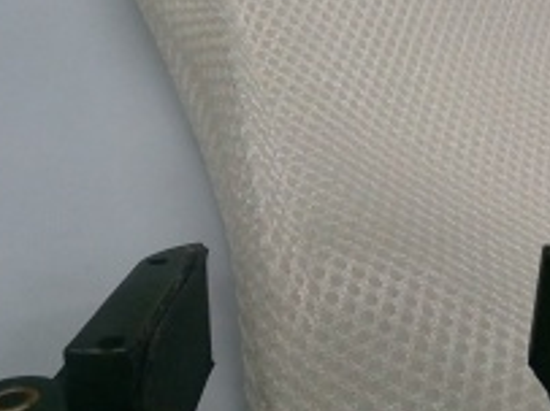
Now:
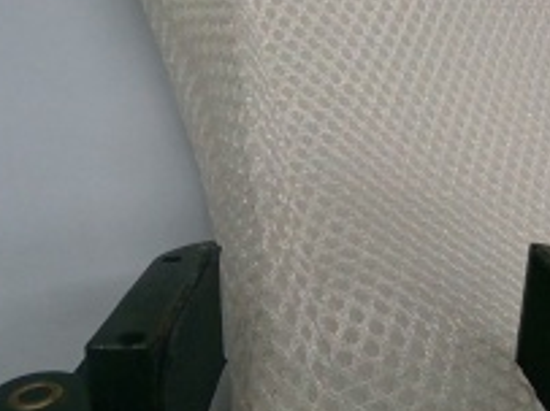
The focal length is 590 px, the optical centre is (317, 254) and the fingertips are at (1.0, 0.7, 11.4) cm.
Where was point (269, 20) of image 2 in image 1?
[257, 31]
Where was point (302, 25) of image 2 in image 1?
[285, 34]
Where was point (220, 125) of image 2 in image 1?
[220, 120]
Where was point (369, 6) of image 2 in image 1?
[343, 15]
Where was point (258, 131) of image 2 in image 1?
[252, 121]
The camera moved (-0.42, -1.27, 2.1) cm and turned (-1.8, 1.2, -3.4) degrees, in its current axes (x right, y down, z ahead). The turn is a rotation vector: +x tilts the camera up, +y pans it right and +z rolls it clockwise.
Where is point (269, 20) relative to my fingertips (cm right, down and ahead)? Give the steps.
Match in image 1: (257, 31)
Lens distortion: small
Without the rotation = (257, 31) rotated by (1.8, -1.2, 3.4) degrees = (258, 5)
Disparity in y = 5 − 20 = -15 px
Pixels from centre = 5 − 254 = -249 px
Depth = (focal length × move down − pixels from centre × move ahead) ÷ disparity = (590 × (-1.27) − (-249) × 2.1) ÷ (-15) = (-749.3 − (-522.9)) ÷ (-15) = -226.4 ÷ (-15) = 15.1 cm
Right of the camera = (x − centre x) × depth ÷ focal length = (269 − 317) × 15.1 ÷ 590 = -1.2 cm
Down from the camera = (y − centre y) × depth ÷ focal length = (20 − 254) × 15.1 ÷ 590 = -6.0 cm
Offset = (right, down, depth) − fingertips = (-1.2, -6.0, 15.1) − (1.0, 0.7, 11.4) = (-2.2, -6.7, 3.7) cm
Between the fingers? no
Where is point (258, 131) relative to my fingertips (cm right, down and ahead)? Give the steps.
Match in image 1: (252, 121)
Lens distortion: small
Without the rotation = (252, 121) rotated by (1.8, -1.2, 3.4) degrees = (248, 97)
Disparity in y = 97 − 131 = -34 px
Pixels from centre = 97 − 254 = -157 px
Depth = (focal length × move down − pixels from centre × move ahead) ÷ disparity = (590 × (-1.27) − (-157) × 2.1) ÷ (-34) = (-749.3 − (-329.7)) ÷ (-34) = -419.6 ÷ (-34) = 12.3 cm
Right of the camera = (x − centre x) × depth ÷ focal length = (258 − 317) × 12.3 ÷ 590 = -1.2 cm
Down from the camera = (y − centre y) × depth ÷ focal length = (131 − 254) × 12.3 ÷ 590 = -2.6 cm
Offset = (right, down, depth) − fingertips = (-1.2, -2.6, 12.3) − (1.0, 0.7, 11.4) = (-2.2, -3.3, 0.9) cm
Between the fingers? no
